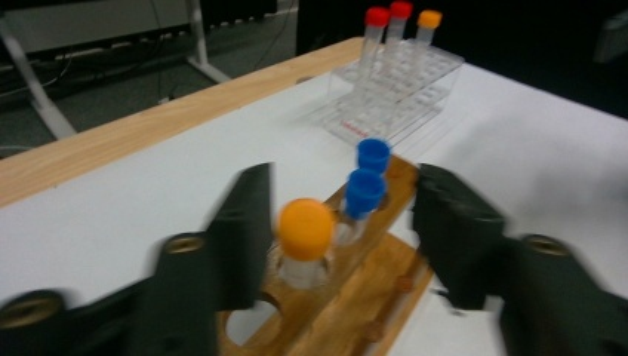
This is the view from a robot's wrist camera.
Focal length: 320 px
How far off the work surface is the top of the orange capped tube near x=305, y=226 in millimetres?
127 mm

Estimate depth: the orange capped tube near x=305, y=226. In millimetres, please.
109 mm

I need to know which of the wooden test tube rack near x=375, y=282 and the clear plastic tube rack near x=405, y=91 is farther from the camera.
The clear plastic tube rack

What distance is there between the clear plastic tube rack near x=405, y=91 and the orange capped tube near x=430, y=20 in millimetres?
93 mm

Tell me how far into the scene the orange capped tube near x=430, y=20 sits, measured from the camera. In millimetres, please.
341 mm

